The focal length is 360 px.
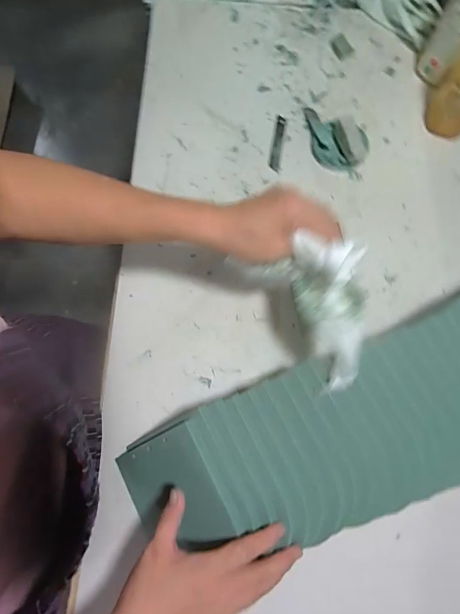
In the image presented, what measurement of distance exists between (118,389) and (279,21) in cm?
66.7

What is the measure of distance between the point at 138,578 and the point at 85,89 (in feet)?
6.70

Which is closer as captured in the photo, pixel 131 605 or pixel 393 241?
pixel 131 605

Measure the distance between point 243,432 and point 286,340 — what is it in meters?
0.17

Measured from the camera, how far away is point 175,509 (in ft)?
1.11

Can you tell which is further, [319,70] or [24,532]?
[319,70]

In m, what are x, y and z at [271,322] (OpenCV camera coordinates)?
(0.058, 0.022, 0.512)

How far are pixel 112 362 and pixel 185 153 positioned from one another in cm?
34.3

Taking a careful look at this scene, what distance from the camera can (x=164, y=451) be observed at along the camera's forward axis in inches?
15.71

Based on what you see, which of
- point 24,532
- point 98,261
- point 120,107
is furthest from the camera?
point 120,107

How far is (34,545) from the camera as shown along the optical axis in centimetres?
24.7

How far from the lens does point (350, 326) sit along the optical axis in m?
0.35

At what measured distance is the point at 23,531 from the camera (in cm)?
24.3

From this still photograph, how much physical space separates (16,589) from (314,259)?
341 millimetres

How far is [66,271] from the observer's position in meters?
1.43

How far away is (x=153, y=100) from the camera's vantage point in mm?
597

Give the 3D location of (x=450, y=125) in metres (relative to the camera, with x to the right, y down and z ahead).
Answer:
(0.331, -0.272, 0.558)

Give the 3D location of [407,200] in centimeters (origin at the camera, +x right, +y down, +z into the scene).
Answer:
(27.4, -16.4, 56.8)

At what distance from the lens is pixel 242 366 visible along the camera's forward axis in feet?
1.63

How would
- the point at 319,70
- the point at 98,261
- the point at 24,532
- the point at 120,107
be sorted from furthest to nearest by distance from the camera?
the point at 120,107 → the point at 98,261 → the point at 319,70 → the point at 24,532

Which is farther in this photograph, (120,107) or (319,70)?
(120,107)

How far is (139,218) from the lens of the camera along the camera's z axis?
1.156 ft

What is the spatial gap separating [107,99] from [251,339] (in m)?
1.75
